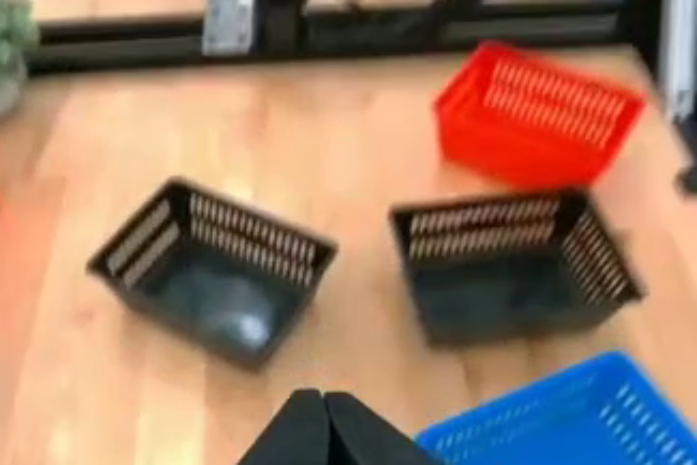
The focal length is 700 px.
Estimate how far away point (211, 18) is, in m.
0.749
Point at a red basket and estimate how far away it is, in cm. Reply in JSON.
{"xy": [535, 121], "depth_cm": 64.5}
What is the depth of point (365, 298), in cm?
54.6
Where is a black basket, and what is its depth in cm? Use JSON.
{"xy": [204, 264], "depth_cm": 57.6}
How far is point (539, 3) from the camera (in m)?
0.749
